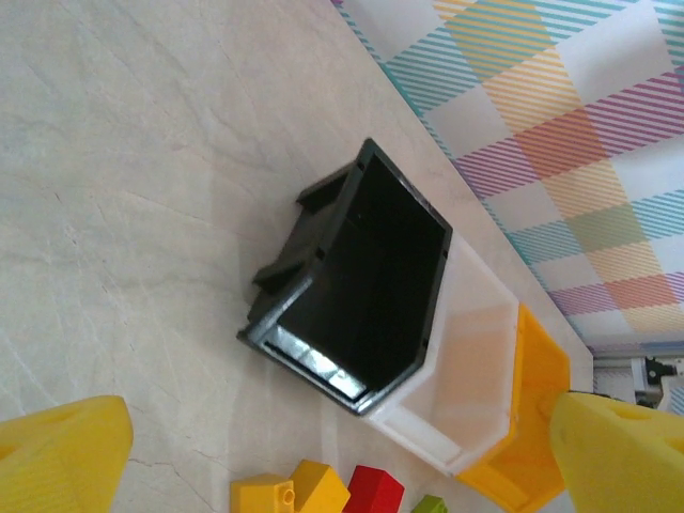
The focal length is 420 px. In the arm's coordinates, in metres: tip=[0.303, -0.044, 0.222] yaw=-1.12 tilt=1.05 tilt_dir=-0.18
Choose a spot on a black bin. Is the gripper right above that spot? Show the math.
Black bin: at (343, 310)
Spot straight below the gripper: (73, 404)
Error right in the image ~ 0.203 m
Error up in the image ~ 0.078 m
Image right, in the arm's axes = (cos(yaw), sin(yaw)) = (cos(-1.12), sin(-1.12)) = (0.436, -0.900)
Image up, in the arm's axes = (-sin(yaw), cos(yaw)) = (0.900, 0.436)
Move = error right * image right + error up * image up = 0.203 * (0.436, -0.900) + 0.078 * (0.900, 0.436) = (0.159, -0.149) m
Goal = tip + move = (0.303, -0.044) + (0.159, -0.149) = (0.462, -0.193) m
Distance to move = sqrt(0.159**2 + (-0.149)**2) = 0.218 m
Lined up (within 0.02 m)? 0.218 >= 0.02, so no
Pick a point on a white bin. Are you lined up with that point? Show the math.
White bin: at (450, 414)
Spot straight below the gripper: (73, 404)
Error right in the image ~ 0.319 m
Error up in the image ~ -0.014 m
Image right, in the arm's axes = (cos(yaw), sin(yaw)) = (cos(-1.12), sin(-1.12)) = (0.436, -0.900)
Image up, in the arm's axes = (-sin(yaw), cos(yaw)) = (0.900, 0.436)
Move = error right * image right + error up * image up = 0.319 * (0.436, -0.900) + (-0.014) * (0.900, 0.436) = (0.126, -0.293) m
Goal = tip + move = (0.303, -0.044) + (0.126, -0.293) = (0.429, -0.337) m
Distance to move = sqrt(0.126**2 + (-0.293)**2) = 0.319 m
Lined up (within 0.02 m)? 0.319 >= 0.02, so no
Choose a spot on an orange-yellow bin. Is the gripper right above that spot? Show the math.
Orange-yellow bin: at (516, 475)
Spot straight below the gripper: (73, 404)
Error right in the image ~ 0.377 m
Error up in the image ~ -0.073 m
Image right, in the arm's axes = (cos(yaw), sin(yaw)) = (cos(-1.12), sin(-1.12)) = (0.436, -0.900)
Image up, in the arm's axes = (-sin(yaw), cos(yaw)) = (0.900, 0.436)
Move = error right * image right + error up * image up = 0.377 * (0.436, -0.900) + (-0.073) * (0.900, 0.436) = (0.099, -0.371) m
Goal = tip + move = (0.303, -0.044) + (0.099, -0.371) = (0.402, -0.415) m
Distance to move = sqrt(0.099**2 + (-0.371)**2) = 0.384 m
Lined up (within 0.02 m)? 0.384 >= 0.02, so no
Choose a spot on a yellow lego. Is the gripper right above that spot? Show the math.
Yellow lego: at (322, 492)
Spot straight below the gripper: (73, 404)
Error right in the image ~ 0.157 m
Error up in the image ~ -0.061 m
Image right, in the arm's axes = (cos(yaw), sin(yaw)) = (cos(-1.12), sin(-1.12)) = (0.436, -0.900)
Image up, in the arm's axes = (-sin(yaw), cos(yaw)) = (0.900, 0.436)
Move = error right * image right + error up * image up = 0.157 * (0.436, -0.900) + (-0.061) * (0.900, 0.436) = (0.014, -0.168) m
Goal = tip + move = (0.303, -0.044) + (0.014, -0.168) = (0.317, -0.212) m
Distance to move = sqrt(0.014**2 + (-0.168)**2) = 0.169 m
Lined up (within 0.02 m)? 0.169 >= 0.02, so no
